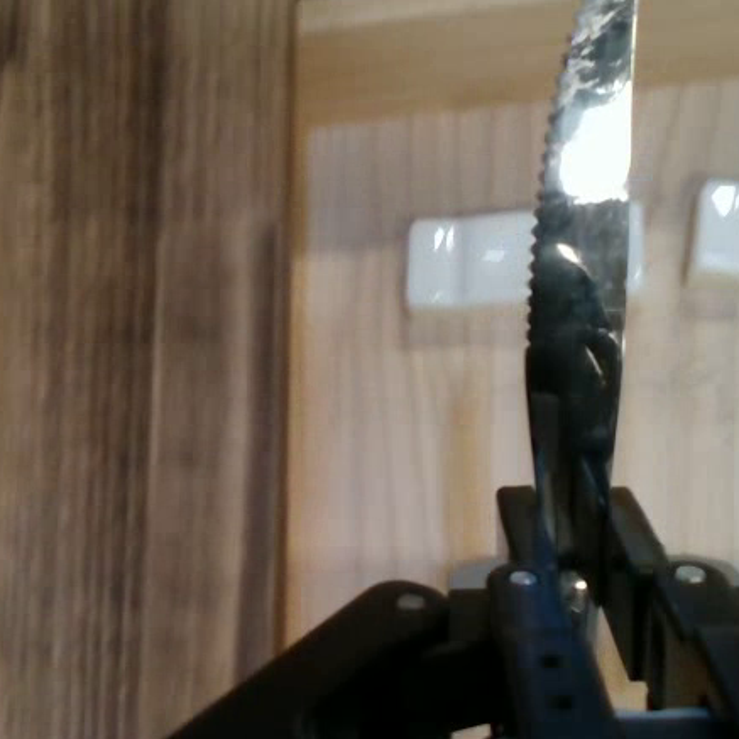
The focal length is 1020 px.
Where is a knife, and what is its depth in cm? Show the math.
Location: (582, 210)
Edges: (534, 263), (627, 267)
Apparent size = sqrt((627 - 534)**2 + (267 - 263)**2) = 93 px
Real size ~ 1.5 cm
Depth = focal length * real size / apparent size = 1020 * 1.5 / 93 = 16.5 cm
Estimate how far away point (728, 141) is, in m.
0.460
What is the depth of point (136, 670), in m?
0.365
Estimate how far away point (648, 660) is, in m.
0.145
